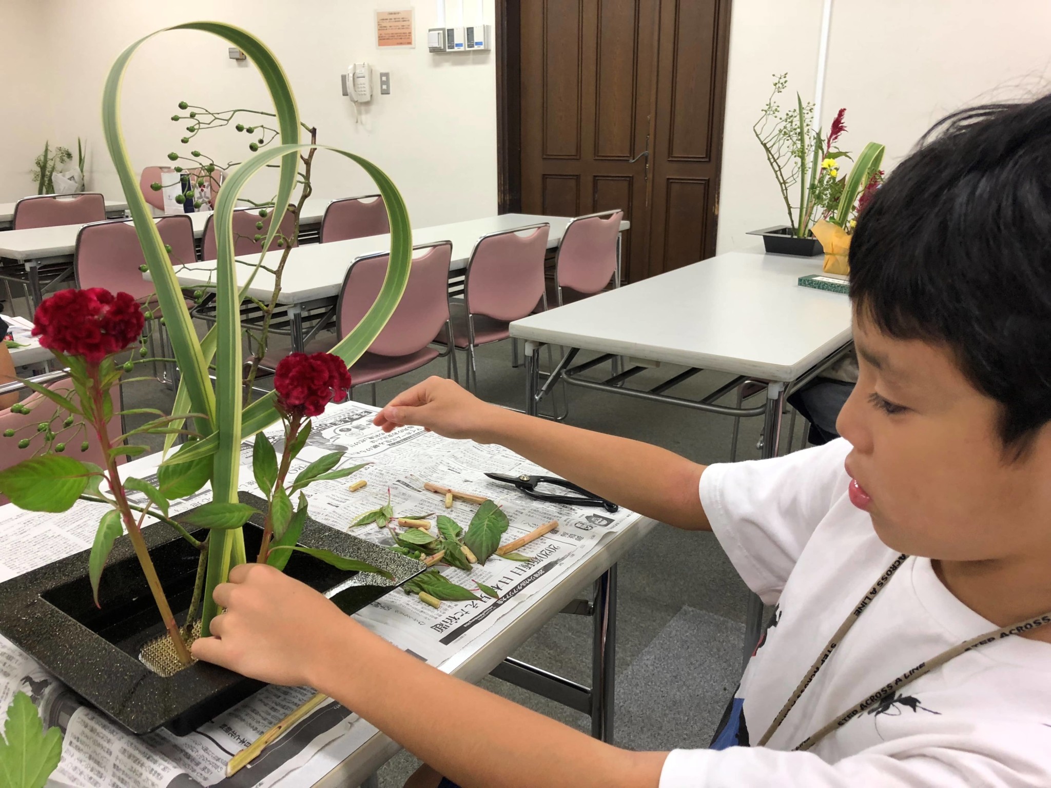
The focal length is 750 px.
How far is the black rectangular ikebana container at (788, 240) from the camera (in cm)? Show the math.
Edges: (748, 233), (815, 238)
Real span across the line of sight ≈ 25.0 cm
Apparent span = √((815 - 748)² + (238 - 233)²) = 67 px
Depth = focal length × real span / apparent span = 750 × 25.0 / 67 = 279.9 cm
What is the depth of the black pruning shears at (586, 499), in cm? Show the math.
Edges: (486, 472), (617, 509)
Real span across the line of sight ≈ 17.4 cm
Apparent span = √((617 - 486)² + (509 - 472)²) = 136 px
Depth = focal length × real span / apparent span = 750 × 17.4 / 136 = 96.0 cm
